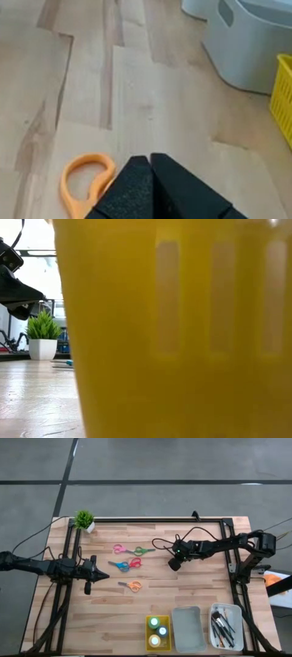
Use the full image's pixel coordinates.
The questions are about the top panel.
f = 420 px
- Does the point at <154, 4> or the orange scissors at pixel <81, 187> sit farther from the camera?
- The point at <154, 4>.
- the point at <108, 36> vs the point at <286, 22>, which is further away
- The point at <286, 22>.
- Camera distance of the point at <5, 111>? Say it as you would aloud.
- Twelve inches.
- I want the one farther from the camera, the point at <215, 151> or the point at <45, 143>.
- The point at <215, 151>.
